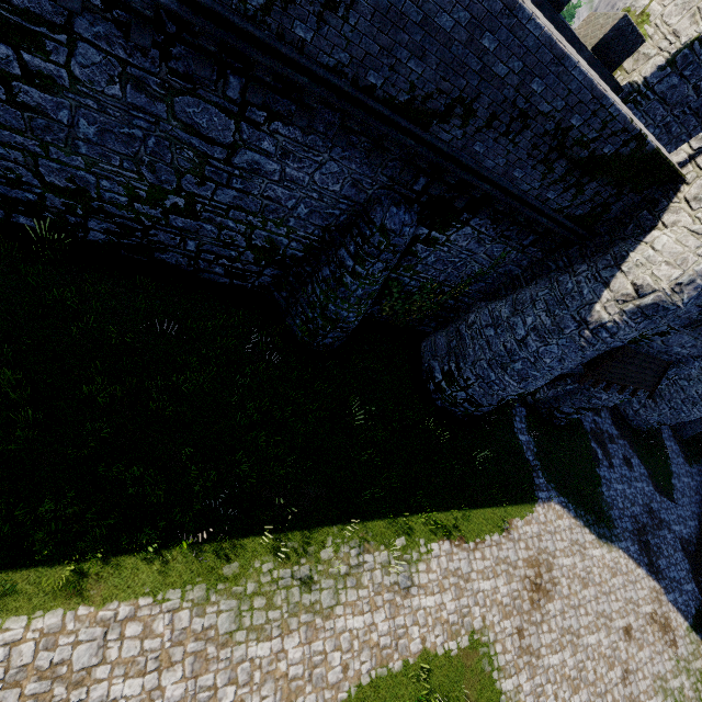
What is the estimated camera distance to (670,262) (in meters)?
9.55

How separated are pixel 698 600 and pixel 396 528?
21419 mm

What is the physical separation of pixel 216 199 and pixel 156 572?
939 cm

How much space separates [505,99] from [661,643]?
2419cm

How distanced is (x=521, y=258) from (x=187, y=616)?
1481cm

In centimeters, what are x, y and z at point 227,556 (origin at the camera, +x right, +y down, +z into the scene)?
(-320, 534, 911)

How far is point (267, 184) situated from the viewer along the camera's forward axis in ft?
30.1

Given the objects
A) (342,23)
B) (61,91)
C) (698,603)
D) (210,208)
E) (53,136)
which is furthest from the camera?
(698,603)

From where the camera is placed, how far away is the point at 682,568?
67.9 feet

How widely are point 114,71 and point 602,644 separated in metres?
24.4

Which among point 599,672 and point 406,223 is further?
point 599,672

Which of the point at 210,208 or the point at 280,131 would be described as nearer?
the point at 280,131

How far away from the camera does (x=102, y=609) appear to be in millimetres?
7535

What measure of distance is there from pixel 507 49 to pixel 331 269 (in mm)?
6573

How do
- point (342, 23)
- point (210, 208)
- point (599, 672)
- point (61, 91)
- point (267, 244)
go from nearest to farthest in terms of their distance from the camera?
point (342, 23)
point (61, 91)
point (210, 208)
point (267, 244)
point (599, 672)

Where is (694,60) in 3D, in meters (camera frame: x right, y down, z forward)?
(10.30, -8.69, 10.52)

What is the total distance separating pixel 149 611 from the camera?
7.88m

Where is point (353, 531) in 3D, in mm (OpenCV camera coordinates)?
(87, 5703, 11094)

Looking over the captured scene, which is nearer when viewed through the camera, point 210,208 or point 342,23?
point 342,23

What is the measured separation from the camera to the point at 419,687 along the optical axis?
10117 mm

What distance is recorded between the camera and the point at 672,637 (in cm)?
1727

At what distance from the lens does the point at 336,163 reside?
882 cm

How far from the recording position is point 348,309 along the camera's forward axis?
11891 mm
